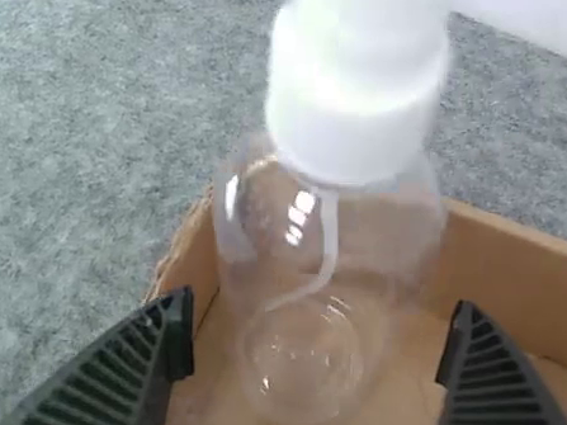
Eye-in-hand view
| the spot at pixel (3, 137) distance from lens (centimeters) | 22.4 |
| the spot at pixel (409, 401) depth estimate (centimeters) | 19.2 |
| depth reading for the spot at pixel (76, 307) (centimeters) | 19.6 |
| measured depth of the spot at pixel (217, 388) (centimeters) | 19.0 |
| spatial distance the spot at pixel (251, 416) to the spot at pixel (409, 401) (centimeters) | 5.2 |
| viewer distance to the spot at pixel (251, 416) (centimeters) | 18.6 |
